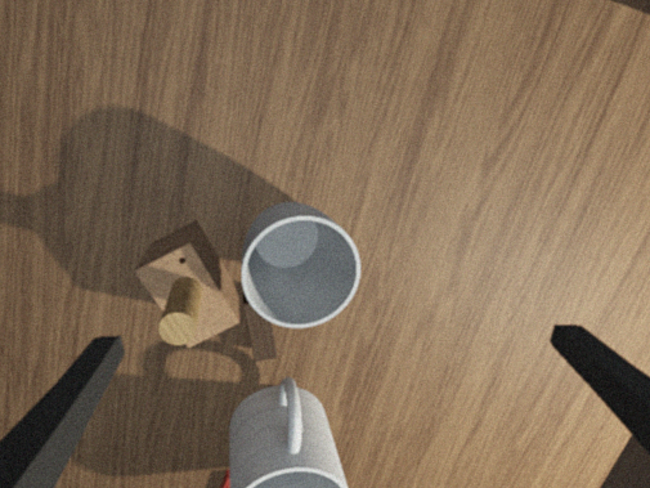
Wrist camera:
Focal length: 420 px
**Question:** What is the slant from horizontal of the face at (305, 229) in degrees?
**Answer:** 0

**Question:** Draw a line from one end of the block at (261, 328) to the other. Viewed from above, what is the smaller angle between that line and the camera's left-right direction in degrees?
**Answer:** 84

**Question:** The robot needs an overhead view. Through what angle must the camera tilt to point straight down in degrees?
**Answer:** 22

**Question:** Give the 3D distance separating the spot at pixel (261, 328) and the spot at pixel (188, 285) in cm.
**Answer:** 9.2

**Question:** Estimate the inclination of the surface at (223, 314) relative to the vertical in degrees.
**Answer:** 89

